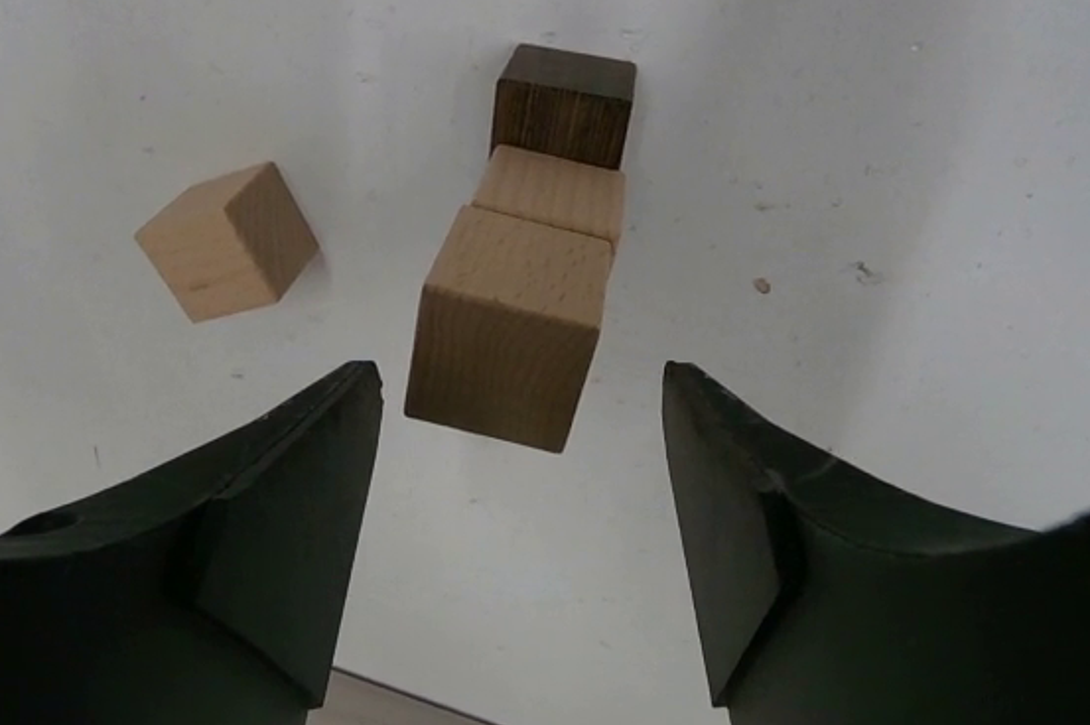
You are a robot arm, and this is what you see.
What depth does the camera see the light tan block at (511, 304) at in cm? ~12.2 centimetres
need width of the tan cube at (231, 245)
Answer in cm. ~4.0 centimetres
Between the dark brown block at (564, 105) and the tan cube at (231, 245), which is nearer the lens? The dark brown block
Verify: width of the dark brown block at (564, 105) > 6 centimetres? No
check: width of the light tan block at (511, 304) < 5.9 centimetres? Yes
